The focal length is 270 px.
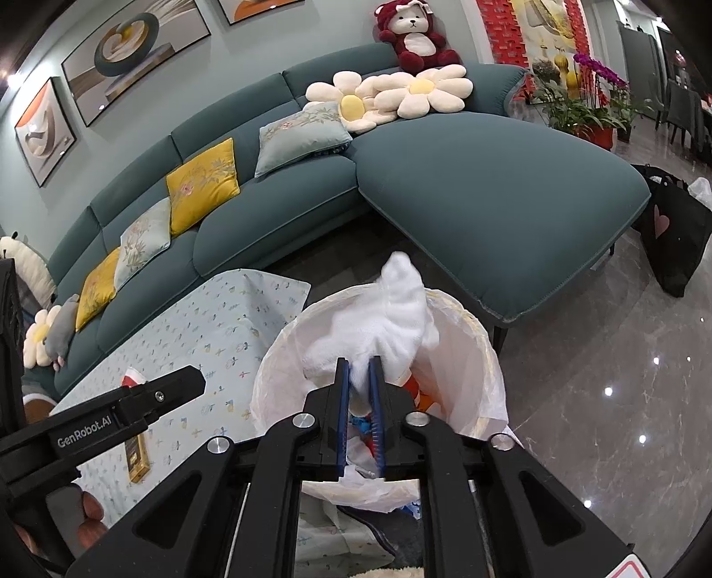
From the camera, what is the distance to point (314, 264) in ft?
4.036

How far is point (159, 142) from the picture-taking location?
1.062m

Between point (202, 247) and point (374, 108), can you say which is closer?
point (202, 247)

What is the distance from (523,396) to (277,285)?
658 millimetres

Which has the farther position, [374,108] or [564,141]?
[374,108]

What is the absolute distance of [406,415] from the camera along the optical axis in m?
0.082

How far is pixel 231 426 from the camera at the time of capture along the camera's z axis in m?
0.291

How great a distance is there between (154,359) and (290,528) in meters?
0.568

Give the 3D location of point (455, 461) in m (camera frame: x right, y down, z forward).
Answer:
(0.026, 0.043, 0.060)

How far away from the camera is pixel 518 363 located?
25.15 inches

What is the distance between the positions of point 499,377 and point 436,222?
0.409 m

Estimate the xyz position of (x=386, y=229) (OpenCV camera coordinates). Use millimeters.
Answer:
(129, -315, 1221)

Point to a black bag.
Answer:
(677, 240)

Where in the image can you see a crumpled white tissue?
[392, 320]

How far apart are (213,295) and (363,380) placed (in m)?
0.502

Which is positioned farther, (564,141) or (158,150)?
(158,150)

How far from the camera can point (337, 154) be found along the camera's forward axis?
105.3 centimetres

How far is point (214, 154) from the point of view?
1072 millimetres

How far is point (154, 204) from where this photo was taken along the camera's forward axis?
1.123 metres
